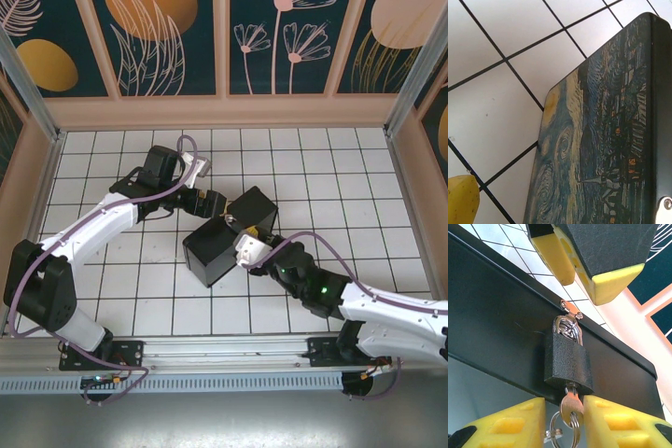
The displacement from the fingertips to the silver hasp located at (671, 220) in the end-effector frame is four centimetres to the right, two centimetres down and zero centimetres forward.
